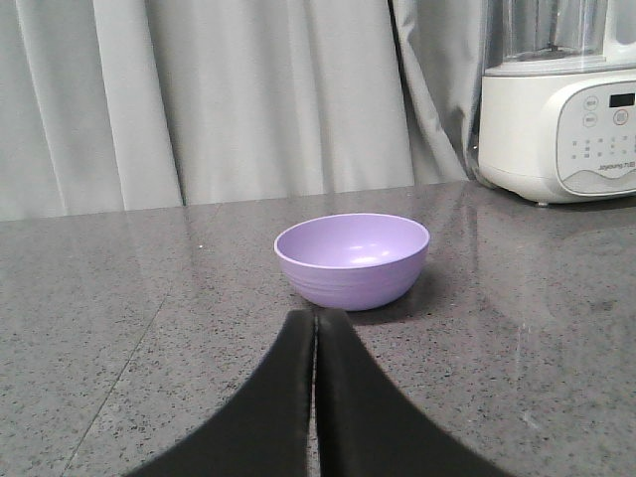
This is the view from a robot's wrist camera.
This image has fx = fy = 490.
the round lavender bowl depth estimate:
19.0 inches
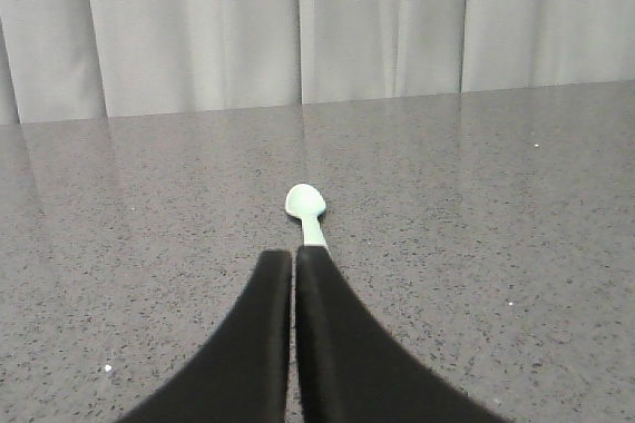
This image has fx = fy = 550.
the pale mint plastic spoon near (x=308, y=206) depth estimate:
17.2 inches
